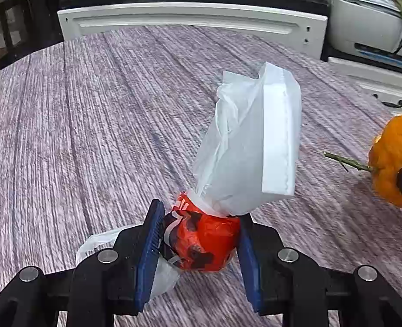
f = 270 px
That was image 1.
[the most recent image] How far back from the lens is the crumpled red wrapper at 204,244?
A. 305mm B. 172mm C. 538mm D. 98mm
D. 98mm
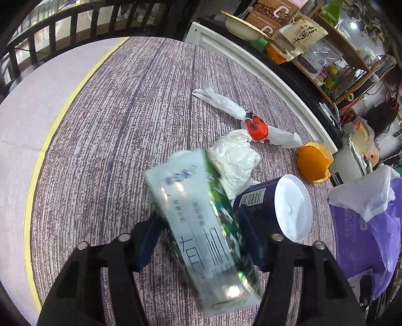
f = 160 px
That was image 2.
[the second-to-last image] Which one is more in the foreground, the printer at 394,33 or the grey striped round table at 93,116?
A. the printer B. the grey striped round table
B. the grey striped round table
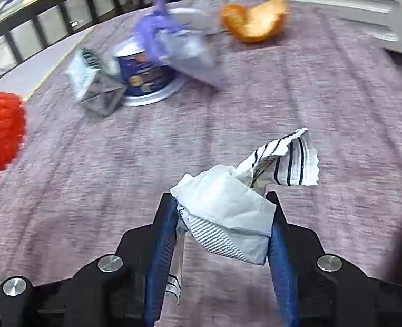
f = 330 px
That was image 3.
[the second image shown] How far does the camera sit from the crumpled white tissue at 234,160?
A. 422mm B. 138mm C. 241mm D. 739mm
B. 138mm
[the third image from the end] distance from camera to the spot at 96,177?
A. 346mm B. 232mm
B. 232mm
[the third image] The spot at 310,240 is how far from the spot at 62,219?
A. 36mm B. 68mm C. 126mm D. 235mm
D. 235mm
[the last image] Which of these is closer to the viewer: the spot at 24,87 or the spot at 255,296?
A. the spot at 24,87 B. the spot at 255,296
B. the spot at 255,296
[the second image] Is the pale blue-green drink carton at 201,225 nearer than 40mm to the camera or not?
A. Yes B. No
B. No
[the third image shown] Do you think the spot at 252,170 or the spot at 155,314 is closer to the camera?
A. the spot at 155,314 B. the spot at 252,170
A. the spot at 155,314
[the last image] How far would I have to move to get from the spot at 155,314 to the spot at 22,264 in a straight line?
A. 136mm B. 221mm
B. 221mm
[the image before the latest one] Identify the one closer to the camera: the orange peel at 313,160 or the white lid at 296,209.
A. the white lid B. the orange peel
A. the white lid
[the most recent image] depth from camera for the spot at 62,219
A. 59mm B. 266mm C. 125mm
B. 266mm
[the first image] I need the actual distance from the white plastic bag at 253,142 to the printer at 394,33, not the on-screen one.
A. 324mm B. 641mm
B. 641mm
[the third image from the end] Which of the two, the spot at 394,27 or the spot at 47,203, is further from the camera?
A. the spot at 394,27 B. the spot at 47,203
A. the spot at 394,27
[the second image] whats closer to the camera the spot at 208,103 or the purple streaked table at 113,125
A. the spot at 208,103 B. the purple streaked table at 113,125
B. the purple streaked table at 113,125
